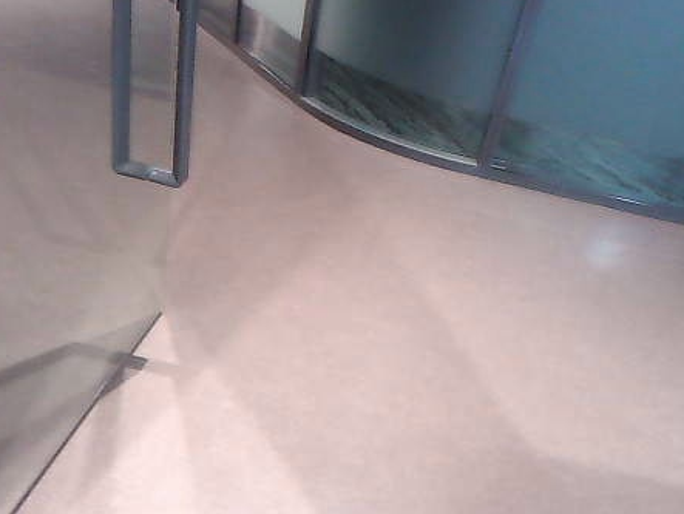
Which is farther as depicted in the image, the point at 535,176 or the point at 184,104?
the point at 535,176

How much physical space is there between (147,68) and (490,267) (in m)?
1.217

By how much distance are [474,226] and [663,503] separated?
47.08 inches

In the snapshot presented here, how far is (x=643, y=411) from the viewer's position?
5.311 feet

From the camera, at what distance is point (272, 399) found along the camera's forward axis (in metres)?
1.450

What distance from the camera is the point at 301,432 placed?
1.372 metres

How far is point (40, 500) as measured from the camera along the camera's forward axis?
1136mm

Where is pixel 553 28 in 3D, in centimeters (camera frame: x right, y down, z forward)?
(75.4, -81.2, 253.1)

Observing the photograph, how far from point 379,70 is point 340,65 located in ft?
0.532

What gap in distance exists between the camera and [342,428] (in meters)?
1.399

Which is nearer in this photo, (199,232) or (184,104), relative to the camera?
(184,104)

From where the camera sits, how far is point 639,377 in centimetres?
174.4

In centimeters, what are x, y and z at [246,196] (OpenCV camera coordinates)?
(-30.5, -19.2, 226.4)

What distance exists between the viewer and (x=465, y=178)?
274.3 centimetres

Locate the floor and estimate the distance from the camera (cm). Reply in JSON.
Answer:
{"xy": [476, 434], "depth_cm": 144.7}

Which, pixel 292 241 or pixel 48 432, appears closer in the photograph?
pixel 48 432

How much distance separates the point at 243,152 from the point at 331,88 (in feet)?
1.749

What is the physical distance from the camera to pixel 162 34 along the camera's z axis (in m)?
1.289
